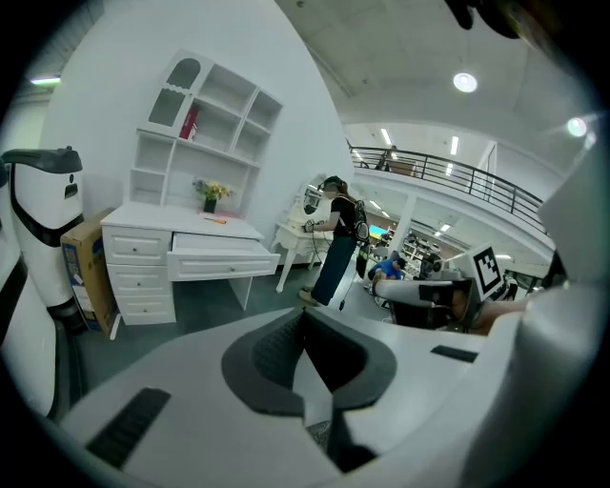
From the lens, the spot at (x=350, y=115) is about 4.0 m away.
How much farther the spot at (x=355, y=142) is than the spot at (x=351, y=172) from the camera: 2.4 m.
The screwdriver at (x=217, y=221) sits 1.0 m from the camera.
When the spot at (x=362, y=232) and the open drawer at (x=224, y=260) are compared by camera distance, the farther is the spot at (x=362, y=232).
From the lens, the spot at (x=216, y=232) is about 0.8 m away.
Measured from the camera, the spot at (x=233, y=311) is 1.2 m away.
